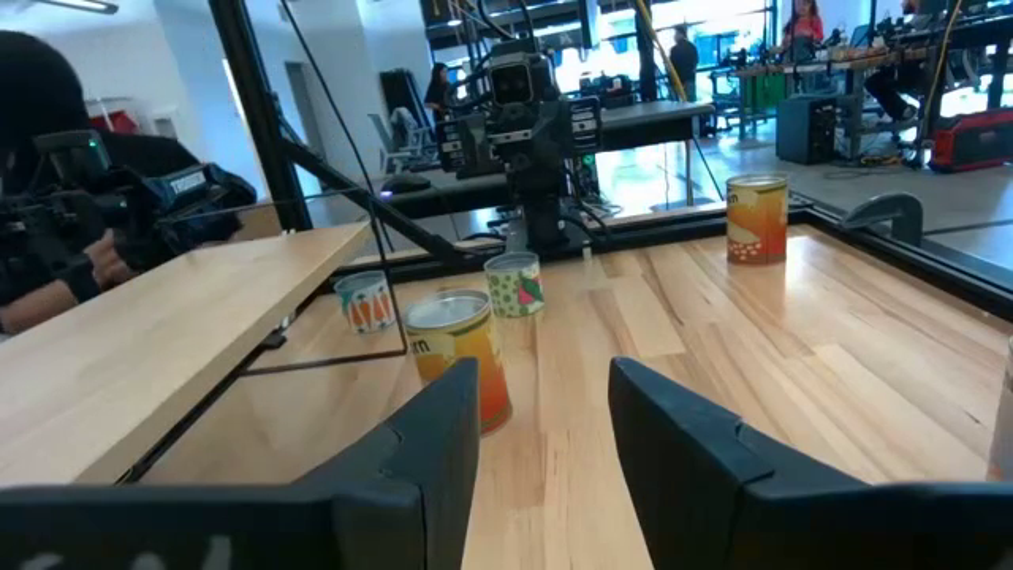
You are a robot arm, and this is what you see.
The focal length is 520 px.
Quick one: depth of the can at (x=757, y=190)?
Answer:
Approx. 59.0 cm
